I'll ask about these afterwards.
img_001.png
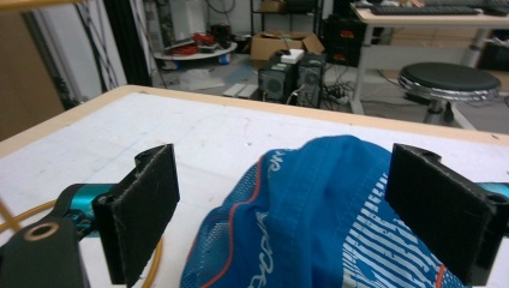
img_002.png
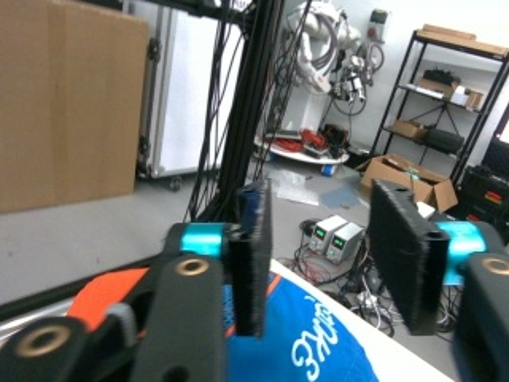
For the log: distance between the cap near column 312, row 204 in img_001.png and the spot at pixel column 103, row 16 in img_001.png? ~54.6 inches
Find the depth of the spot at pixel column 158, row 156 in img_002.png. ~74.2 inches
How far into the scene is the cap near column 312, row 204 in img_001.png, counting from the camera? ~4.4 inches
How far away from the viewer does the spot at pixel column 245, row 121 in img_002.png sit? ~51.5 inches
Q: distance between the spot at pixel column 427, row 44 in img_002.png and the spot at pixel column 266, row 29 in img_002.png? ~90.7 inches
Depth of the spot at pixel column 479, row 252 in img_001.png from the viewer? ~2.5 inches
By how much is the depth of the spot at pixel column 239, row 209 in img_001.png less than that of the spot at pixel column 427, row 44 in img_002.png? 105.4 inches
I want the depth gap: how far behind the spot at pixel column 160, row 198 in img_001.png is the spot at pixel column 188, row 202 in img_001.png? ~6.7 inches
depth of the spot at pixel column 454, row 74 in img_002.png ~108.6 inches
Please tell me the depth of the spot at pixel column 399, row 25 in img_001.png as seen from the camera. ~44.9 inches
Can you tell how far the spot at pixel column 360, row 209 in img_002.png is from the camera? ~96.9 inches
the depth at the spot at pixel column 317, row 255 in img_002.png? ~70.2 inches
